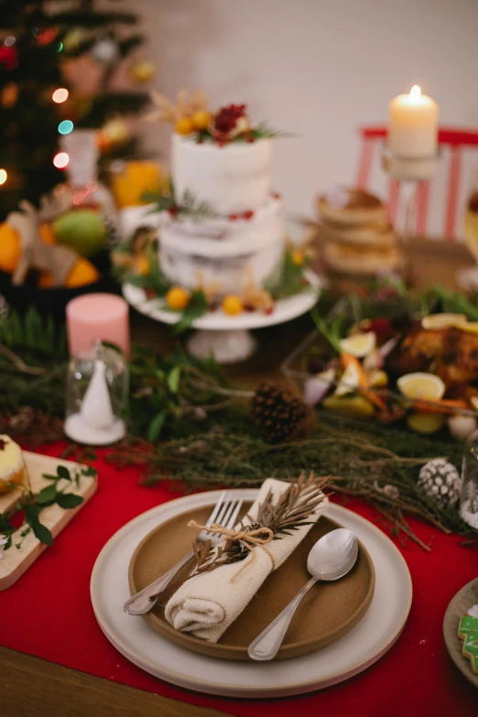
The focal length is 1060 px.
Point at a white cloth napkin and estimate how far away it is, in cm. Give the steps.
Location: (220, 588)
Endpoints: (183, 630), (324, 498)
Span in the image = √((324 − 183)² + (630 − 498)²) = 193 px
True span ≈ 16.9 cm
Distance from the camera = focal length × true span / span in the image = 1060 × 16.9 / 193 = 92.8 cm
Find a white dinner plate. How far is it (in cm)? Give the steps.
Location: (250, 673)
Endpoints: (93, 607), (404, 624)
Span in the image = √((404 − 93)² + (624 − 607)²) = 311 px
True span ≈ 27.4 cm
Distance from the camera = focal length × true span / span in the image = 1060 × 27.4 / 311 = 93.4 cm
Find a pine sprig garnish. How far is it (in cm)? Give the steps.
Location: (267, 518)
Endpoints: (192, 573), (328, 482)
Span in the image = √((328 − 192)² + (573 − 482)²) = 164 px
True span ≈ 15.7 cm
Distance from the camera = focal length × true span / span in the image = 1060 × 15.7 / 164 = 101.5 cm
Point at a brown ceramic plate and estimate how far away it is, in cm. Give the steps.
Location: (271, 597)
Endpoints: (130, 571), (366, 610)
Span in the image = √((366 − 130)² + (610 − 571)²) = 239 px
True span ≈ 21.8 cm
Distance from the camera = focal length × true span / span in the image = 1060 × 21.8 / 239 = 96.7 cm
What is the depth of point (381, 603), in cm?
97.3
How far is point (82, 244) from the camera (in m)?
1.559
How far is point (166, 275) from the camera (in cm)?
149.4
